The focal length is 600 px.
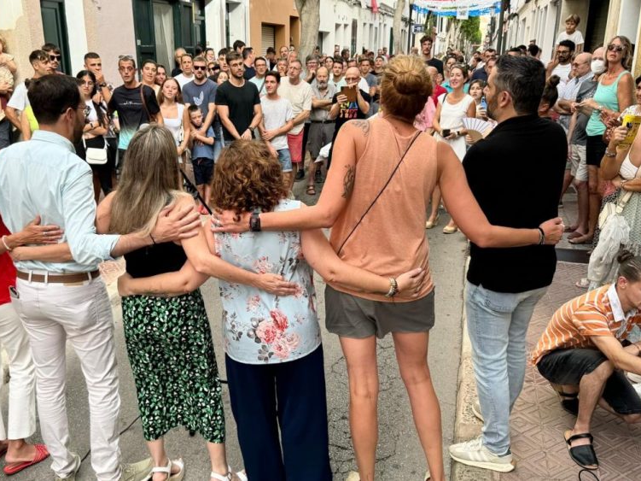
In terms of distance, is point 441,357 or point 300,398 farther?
point 441,357

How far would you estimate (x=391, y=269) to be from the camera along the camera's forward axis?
2654mm

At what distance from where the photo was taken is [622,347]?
3.26 metres

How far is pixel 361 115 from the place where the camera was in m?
9.35

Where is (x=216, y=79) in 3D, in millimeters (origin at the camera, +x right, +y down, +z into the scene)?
(-2006, -3105, 11505)

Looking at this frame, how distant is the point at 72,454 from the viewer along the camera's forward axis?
314 cm

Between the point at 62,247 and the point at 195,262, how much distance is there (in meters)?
0.60

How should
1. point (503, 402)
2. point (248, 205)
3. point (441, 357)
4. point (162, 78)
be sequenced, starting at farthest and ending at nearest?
1. point (162, 78)
2. point (441, 357)
3. point (503, 402)
4. point (248, 205)

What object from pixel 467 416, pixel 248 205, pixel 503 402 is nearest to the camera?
pixel 248 205

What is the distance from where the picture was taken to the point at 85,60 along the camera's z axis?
8.49 metres

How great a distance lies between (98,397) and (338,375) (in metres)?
1.81

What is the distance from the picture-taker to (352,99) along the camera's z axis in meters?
9.05

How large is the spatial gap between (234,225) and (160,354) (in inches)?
34.1

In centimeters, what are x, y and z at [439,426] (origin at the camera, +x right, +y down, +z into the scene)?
(56, 89, 291)

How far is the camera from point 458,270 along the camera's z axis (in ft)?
21.1

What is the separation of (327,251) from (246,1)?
19.3 m

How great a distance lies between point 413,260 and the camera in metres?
2.68

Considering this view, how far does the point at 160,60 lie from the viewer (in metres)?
15.5

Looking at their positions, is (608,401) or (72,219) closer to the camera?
(72,219)

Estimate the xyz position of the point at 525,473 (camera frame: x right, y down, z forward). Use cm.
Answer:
(106, 121, 320)

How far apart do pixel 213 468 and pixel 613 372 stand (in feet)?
7.34

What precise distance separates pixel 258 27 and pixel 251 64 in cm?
915

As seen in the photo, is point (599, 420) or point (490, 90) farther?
point (599, 420)
